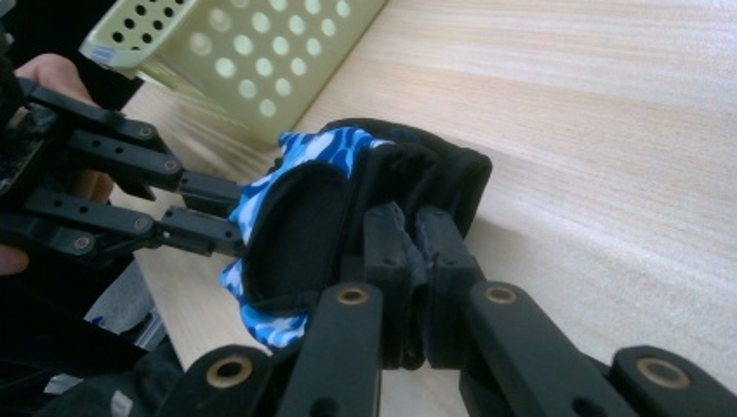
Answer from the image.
(1) Quick one: depth of pixel (138, 221)? I need it in cm.
Solution: 16.2
(2) Pick the farther one: pixel (139, 115) or pixel (91, 191).
Solution: pixel (139, 115)
(3) So how far away from us is the basket at (235, 52) in this picture? I need it in cm.
Solution: 18.8
(4) Is pixel (150, 37) out past 50 cm from the camera? (yes/no)
Solution: No
(5) What's the distance to pixel (689, 117) from the camera position? I need it in cm.
Solution: 11.5
